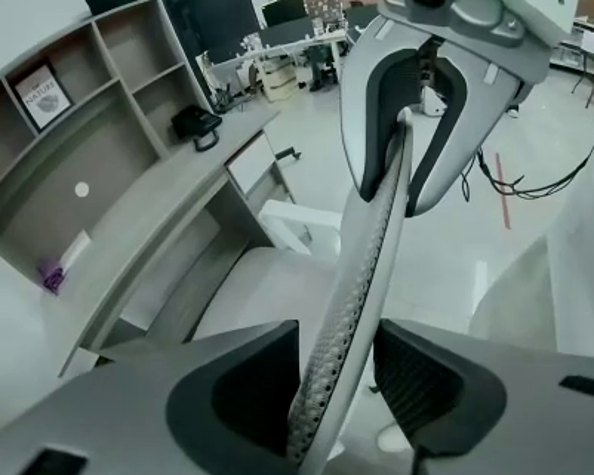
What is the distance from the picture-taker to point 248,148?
71.8 cm

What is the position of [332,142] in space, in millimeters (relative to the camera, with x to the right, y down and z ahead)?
(290, -821, 1800)

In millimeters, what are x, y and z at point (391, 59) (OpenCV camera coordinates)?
(50, -100, 94)

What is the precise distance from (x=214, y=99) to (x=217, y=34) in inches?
17.13

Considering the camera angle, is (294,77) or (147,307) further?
(294,77)

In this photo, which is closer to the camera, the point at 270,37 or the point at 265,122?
the point at 265,122

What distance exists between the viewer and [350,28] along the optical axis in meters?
1.650

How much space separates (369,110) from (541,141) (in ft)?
7.115

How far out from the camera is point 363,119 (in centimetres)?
11.0

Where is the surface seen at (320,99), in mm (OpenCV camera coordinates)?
(253, -1771, 2540)

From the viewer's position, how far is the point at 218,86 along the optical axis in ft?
10.999

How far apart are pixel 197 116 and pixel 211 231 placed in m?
0.531

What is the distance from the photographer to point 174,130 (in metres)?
0.861

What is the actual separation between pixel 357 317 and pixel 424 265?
102.0 cm

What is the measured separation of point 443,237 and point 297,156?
1297mm

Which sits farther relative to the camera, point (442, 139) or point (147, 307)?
point (147, 307)

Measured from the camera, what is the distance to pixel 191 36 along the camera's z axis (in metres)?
0.998

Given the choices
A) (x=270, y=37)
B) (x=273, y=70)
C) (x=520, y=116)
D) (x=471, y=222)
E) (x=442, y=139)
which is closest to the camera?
(x=442, y=139)

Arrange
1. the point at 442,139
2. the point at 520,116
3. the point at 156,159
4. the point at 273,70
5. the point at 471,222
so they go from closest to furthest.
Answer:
the point at 442,139
the point at 156,159
the point at 471,222
the point at 520,116
the point at 273,70

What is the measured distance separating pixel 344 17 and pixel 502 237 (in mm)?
2689

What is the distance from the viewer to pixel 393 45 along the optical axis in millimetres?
90

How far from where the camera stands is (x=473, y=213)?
97.2 centimetres

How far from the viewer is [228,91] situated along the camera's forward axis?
1372 mm
